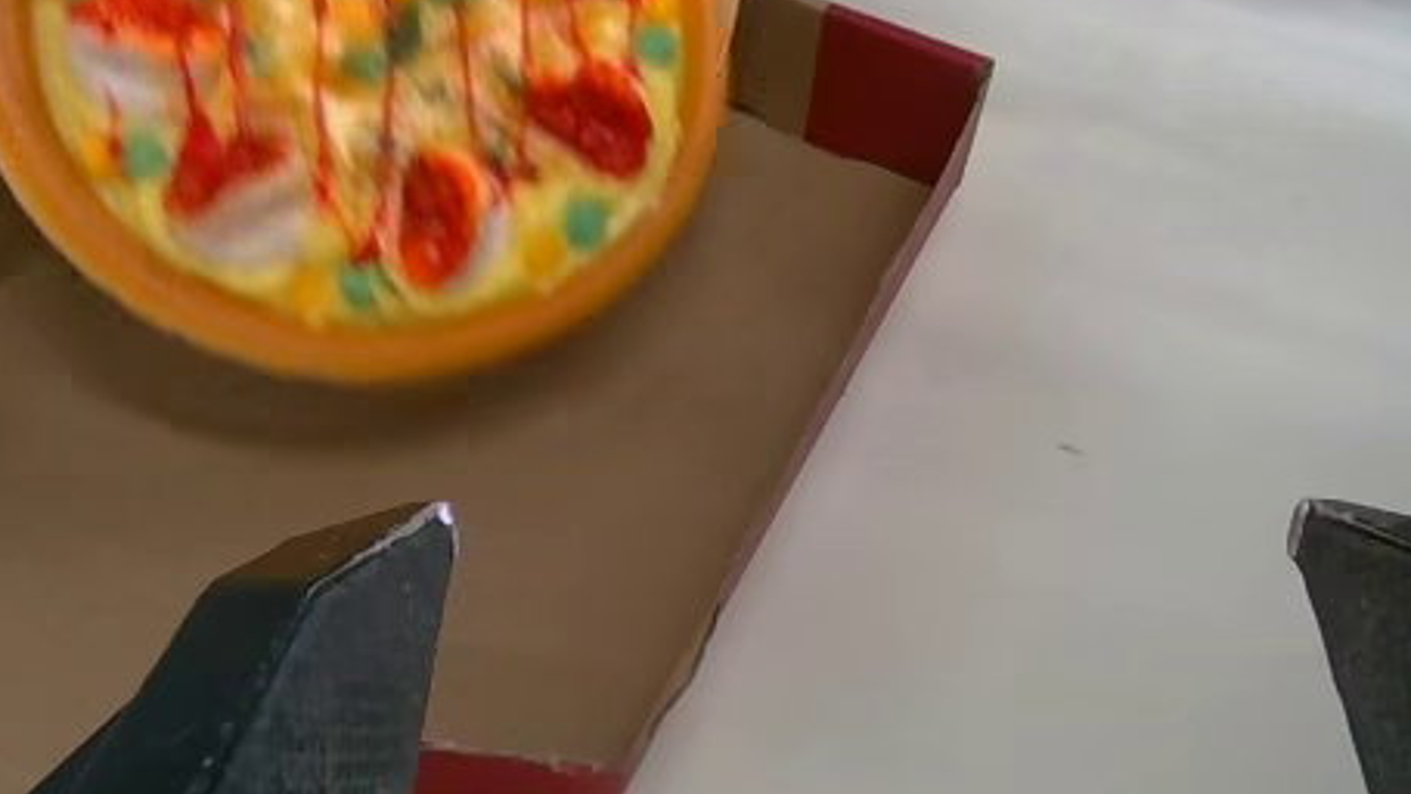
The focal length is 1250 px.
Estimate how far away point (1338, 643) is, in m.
0.095
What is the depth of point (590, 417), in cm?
29.1
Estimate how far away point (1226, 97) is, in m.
0.387
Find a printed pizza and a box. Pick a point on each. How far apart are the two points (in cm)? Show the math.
Printed pizza: pixel (364, 51), depth ~ 26.6 cm
Box: pixel (17, 485), depth ~ 26.7 cm
Offset across the image ~ 12.0 cm
Depth offset = 26.7 - 26.6 = 0.1 cm
Total distance = sqrt(offset across the image**2 + depth offset**2) = sqrt(12.0**2 + 0.1**2) = 12.0 cm
